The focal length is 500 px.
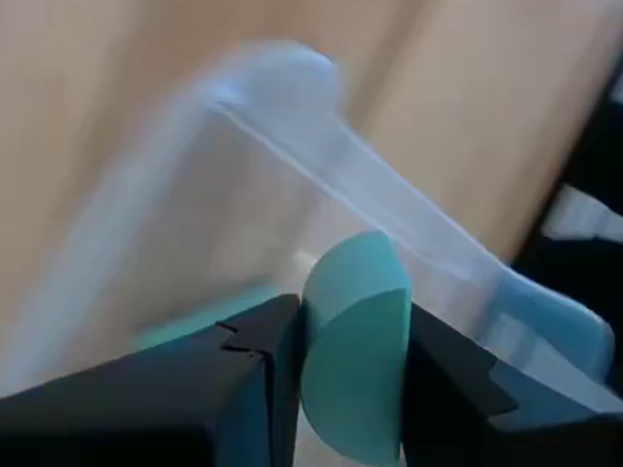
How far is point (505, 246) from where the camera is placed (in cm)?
28.1

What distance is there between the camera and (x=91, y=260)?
0.539 ft

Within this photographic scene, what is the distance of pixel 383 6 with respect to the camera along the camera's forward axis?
0.199m

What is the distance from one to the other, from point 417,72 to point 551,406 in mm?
180

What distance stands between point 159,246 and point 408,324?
118 mm

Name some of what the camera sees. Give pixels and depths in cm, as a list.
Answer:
- teal block (354, 344): 8.2 cm

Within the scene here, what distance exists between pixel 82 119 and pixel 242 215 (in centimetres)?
6.5

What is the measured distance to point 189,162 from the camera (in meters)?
0.173

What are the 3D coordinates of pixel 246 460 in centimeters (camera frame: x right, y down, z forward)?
(-0.7, 2.3, 5.1)

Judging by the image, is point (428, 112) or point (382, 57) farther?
point (428, 112)

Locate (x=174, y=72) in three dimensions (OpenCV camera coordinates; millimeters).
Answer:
(-46, -53, 163)

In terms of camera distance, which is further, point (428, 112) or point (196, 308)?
point (428, 112)

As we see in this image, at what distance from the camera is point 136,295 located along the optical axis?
17.6cm

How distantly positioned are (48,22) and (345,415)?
0.446 feet

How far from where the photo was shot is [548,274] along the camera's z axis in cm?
30.9

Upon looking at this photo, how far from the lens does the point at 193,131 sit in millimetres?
171

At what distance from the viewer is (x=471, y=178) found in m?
0.252

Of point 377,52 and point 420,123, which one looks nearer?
point 377,52
